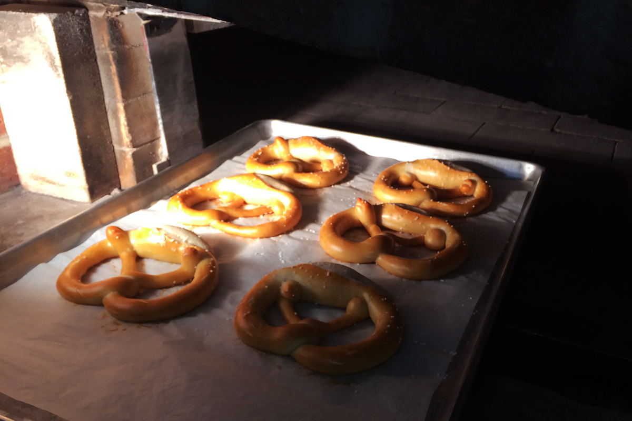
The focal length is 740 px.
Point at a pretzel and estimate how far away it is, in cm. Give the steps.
Pixel: (314, 329)
Opposite edges: (239, 304), (401, 335)
Span in the image = √((401 − 239)² + (335 − 304)²) = 165 px
Actual span ≈ 13.0 cm
Depth = focal length × actual span ÷ span in the image = 740 × 13.0 ÷ 165 = 58.3 cm
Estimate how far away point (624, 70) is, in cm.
36.4
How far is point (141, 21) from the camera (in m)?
0.84
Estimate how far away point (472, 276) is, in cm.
64.3
